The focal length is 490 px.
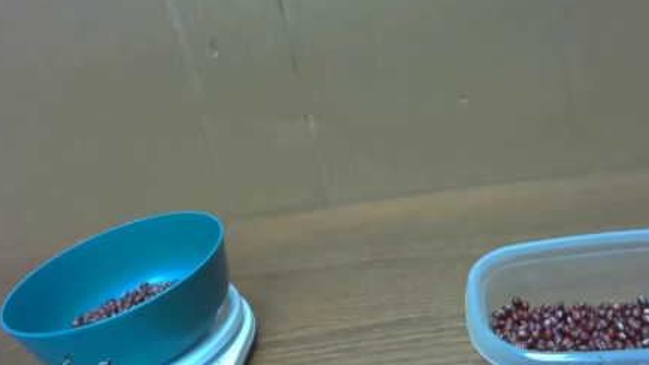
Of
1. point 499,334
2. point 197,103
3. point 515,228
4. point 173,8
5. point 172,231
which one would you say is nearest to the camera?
point 499,334

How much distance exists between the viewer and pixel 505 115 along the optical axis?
56.9cm

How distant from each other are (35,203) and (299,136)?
436mm

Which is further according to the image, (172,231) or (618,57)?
(618,57)

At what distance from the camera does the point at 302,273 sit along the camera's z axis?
508 millimetres

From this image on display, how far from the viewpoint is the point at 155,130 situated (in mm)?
673

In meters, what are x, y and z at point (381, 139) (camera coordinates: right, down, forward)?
(0.073, -0.054, 0.612)

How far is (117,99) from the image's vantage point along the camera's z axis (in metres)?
0.666

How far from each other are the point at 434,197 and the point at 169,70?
0.373 metres

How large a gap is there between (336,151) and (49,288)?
35.3 centimetres

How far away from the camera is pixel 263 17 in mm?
588

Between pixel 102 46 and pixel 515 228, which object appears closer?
pixel 515 228

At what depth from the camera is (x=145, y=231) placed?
17.98 inches

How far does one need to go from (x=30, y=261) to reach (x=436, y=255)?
597 millimetres

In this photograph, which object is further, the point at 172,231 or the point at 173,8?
the point at 173,8

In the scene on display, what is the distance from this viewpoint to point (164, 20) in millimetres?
613

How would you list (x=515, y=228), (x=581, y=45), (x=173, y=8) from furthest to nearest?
(x=173, y=8)
(x=581, y=45)
(x=515, y=228)

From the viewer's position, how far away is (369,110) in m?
0.603

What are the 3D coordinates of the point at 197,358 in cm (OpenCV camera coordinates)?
(-9.3, 13.1, 35.7)

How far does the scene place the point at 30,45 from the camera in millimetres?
663

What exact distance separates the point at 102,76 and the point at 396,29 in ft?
1.264

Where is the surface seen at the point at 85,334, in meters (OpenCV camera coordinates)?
(-0.150, 0.097, 0.309)

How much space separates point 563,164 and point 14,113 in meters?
0.739
